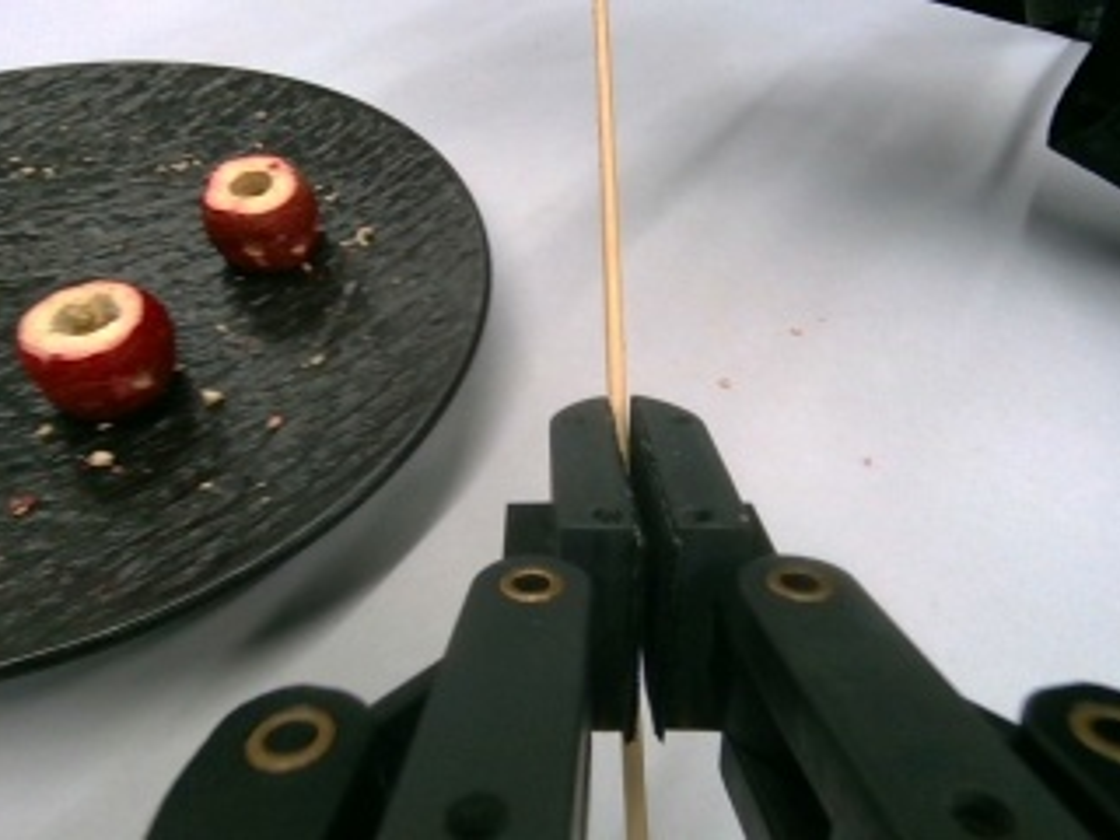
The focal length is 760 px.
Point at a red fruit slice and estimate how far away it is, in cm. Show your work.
Position in the image: (96, 337)
Edge pixels: (96, 281), (96, 418)
Size in the image = 418 - 281 = 137 px
Physical size ~ 3.1 cm
Distance = focal length * physical size / size in the image = 760 * 3.1 / 137 = 17.2 cm
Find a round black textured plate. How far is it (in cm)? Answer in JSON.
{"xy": [5, 183], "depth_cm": 21.8}
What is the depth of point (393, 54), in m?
0.314
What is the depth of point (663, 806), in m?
0.132
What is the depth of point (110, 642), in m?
0.124
